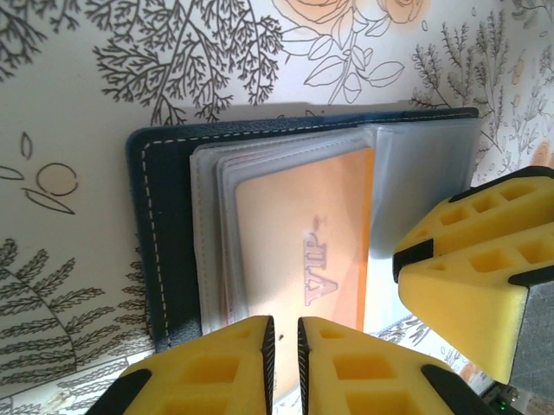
The camera depth at the spot at (106, 208) is 79 millimeters.
The spot at (36, 74) appears at a camera distance of 64 millimeters.
Along the camera's viewing axis, the spot at (497, 200) is 126 millimeters out.
In camera coordinates, the spot at (319, 110) has a depth of 110 millimeters.
The camera depth at the spot at (67, 55) is 66 millimeters.
The spot at (95, 98) has a depth from the camera of 71 millimeters.
